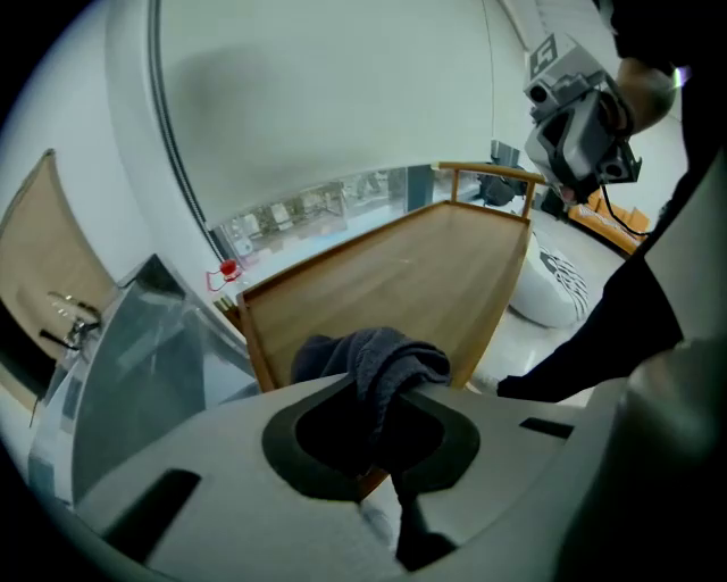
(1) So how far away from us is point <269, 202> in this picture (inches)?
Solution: Point <269, 202> sits about 14.8 inches away.
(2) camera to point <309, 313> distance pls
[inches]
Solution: Roughly 8.8 inches.
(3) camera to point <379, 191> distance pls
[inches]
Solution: 32.2 inches or so.
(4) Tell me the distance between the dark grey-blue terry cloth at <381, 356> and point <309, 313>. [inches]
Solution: Just about 6.0 inches.
